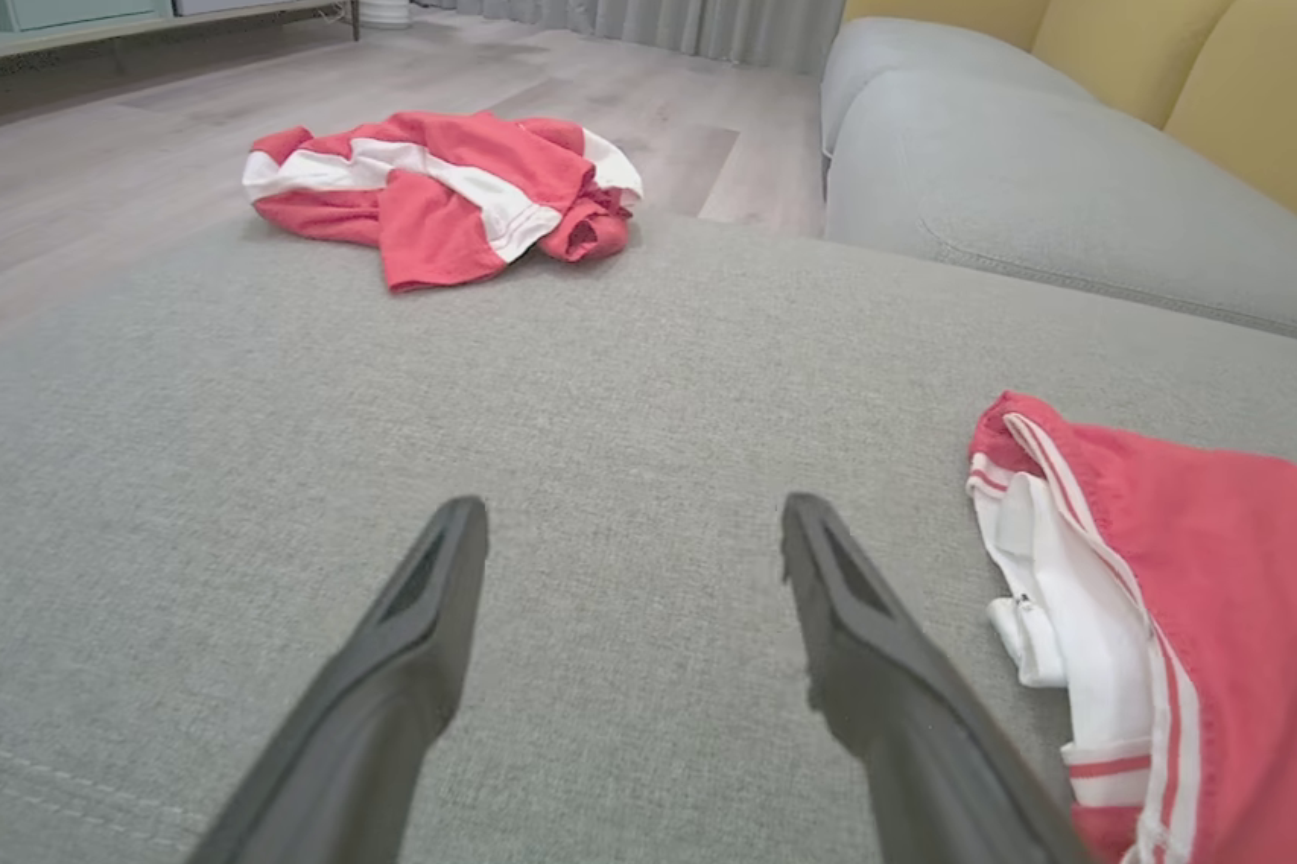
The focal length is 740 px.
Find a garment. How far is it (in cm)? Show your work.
Location: (444, 187)
Edge pixels: (267, 219), (636, 171)
Apparent size = sqrt((636 - 267)**2 + (219 - 171)**2) = 372 px
Real size ~ 21.8 cm
Distance = focal length * real size / apparent size = 740 * 21.8 / 372 = 43.4 cm
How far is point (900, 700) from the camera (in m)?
0.073
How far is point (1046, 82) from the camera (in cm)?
154.8
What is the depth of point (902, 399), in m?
0.323
